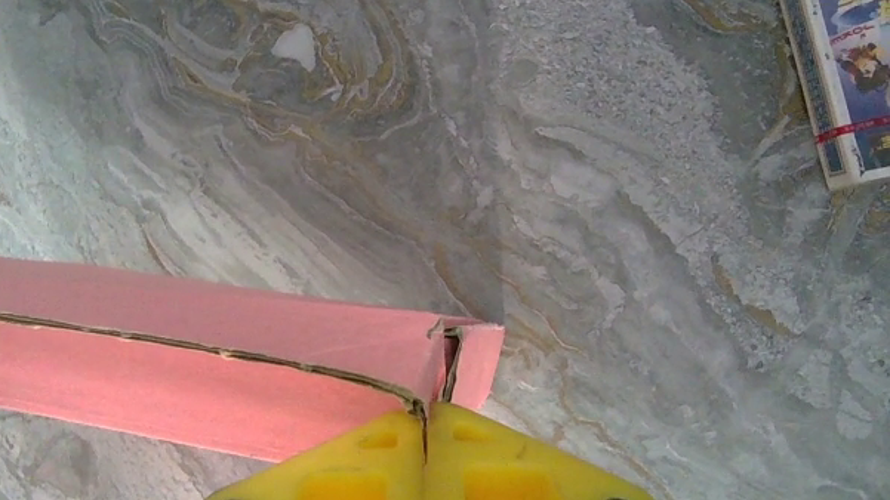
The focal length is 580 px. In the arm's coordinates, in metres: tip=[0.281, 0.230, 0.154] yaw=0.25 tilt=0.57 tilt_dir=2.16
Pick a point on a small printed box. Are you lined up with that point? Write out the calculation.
Small printed box: pixel (841, 43)
Spot straight below the gripper: (494, 342)
Offset right in the picture: about 0.119 m
Offset up in the picture: about 0.101 m
Picture right, in the arm's axes = (cos(yaw), sin(yaw)) = (cos(0.25), sin(0.25)) = (0.969, 0.247)
Picture up, in the arm's axes = (-sin(yaw), cos(yaw)) = (-0.247, 0.969)
Move = offset right * picture right + offset up * picture up = 0.119 * (0.969, 0.247) + 0.101 * (-0.247, 0.969) = (0.090, 0.127) m
Target = tip + move = (0.281, 0.230) + (0.090, 0.127) = (0.371, 0.357) m
Length of the move = sqrt(0.090^2 + 0.127^2) = 0.156 m
Lined up (within 0.02 m)? 0.156 >= 0.02, so no
